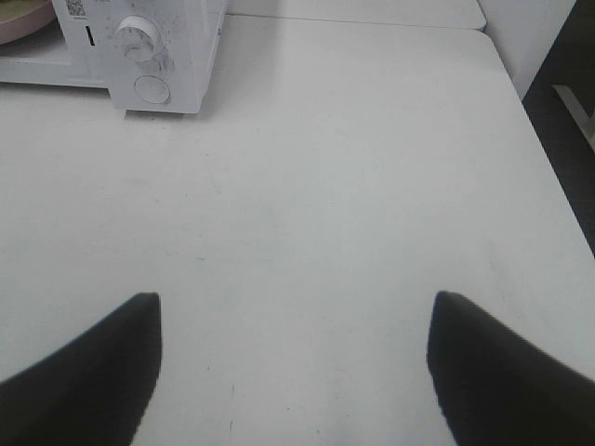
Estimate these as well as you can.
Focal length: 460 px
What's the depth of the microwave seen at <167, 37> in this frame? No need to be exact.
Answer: 44 centimeters
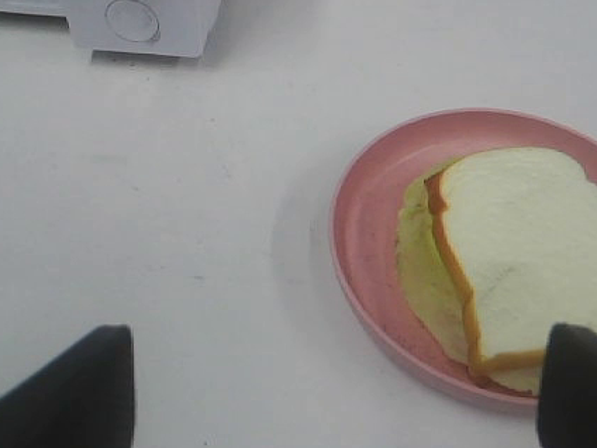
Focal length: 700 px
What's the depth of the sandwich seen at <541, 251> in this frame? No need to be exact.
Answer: 37 centimeters
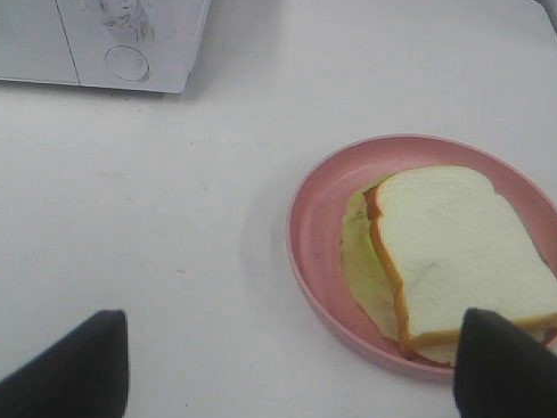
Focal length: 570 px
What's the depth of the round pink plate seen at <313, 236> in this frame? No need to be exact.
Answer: 43 centimeters
